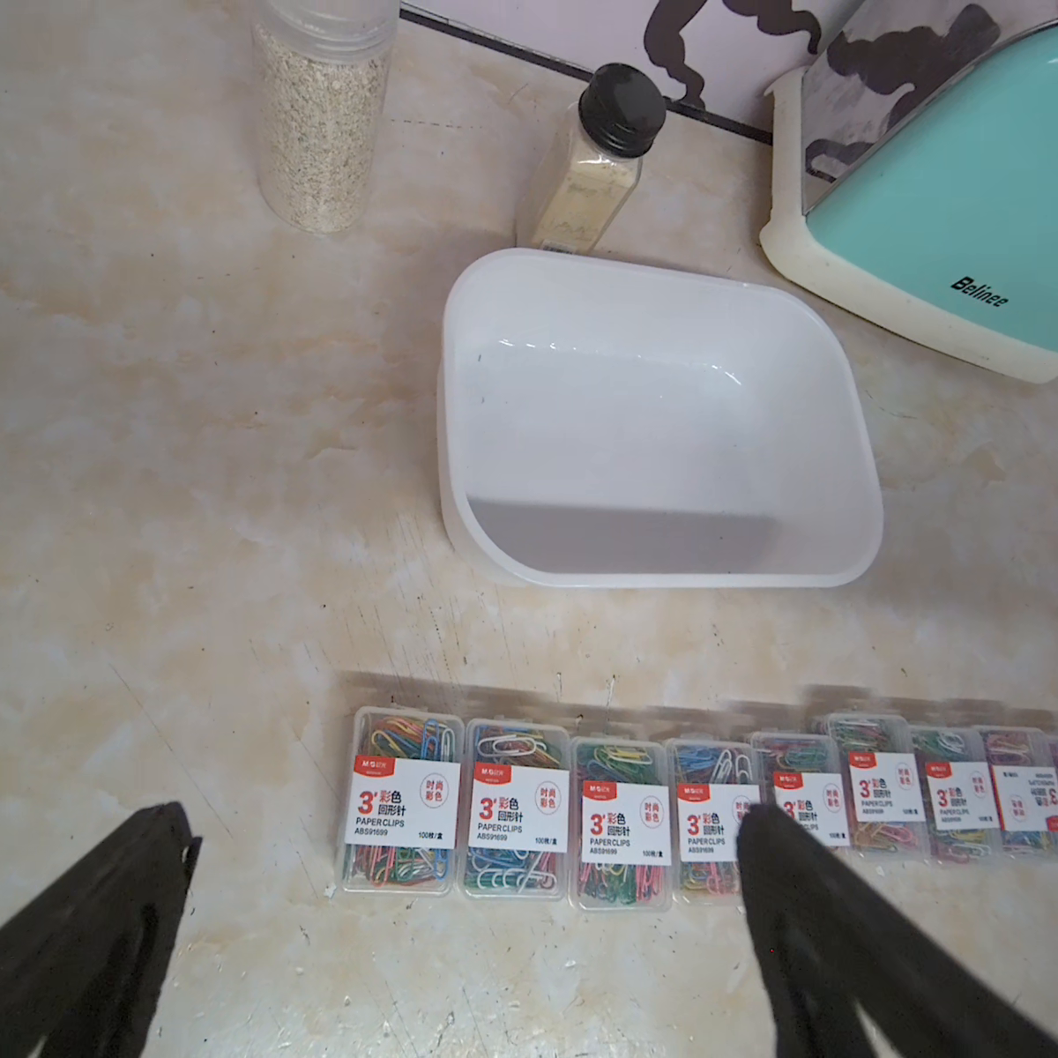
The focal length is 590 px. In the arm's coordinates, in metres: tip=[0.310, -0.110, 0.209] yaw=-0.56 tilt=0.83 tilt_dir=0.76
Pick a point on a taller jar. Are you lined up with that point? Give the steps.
Taller jar: pixel (324, 41)
Going straight down, the gripper lands at: (345, 772)
Gap right in the picture: about -0.032 m
Gap up in the picture: about 0.268 m
Picture right, in the arm's axes = (cos(yaw), sin(yaw)) = (cos(-0.56), sin(-0.56)) = (0.847, -0.531)
Picture up, in the arm's axes = (-sin(yaw), cos(yaw)) = (0.531, 0.847)
Move = gap right * picture right + gap up * picture up = -0.032 * (0.847, -0.531) + 0.268 * (0.531, 0.847) = (0.115, 0.244) m
New position = tip + move = (0.310, -0.110) + (0.115, 0.244) = (0.425, 0.134) m
Distance to move = sqrt(0.115^2 + 0.244^2) = 0.270 m
Lined up (within 0.02 m)? 0.270 >= 0.02, so no
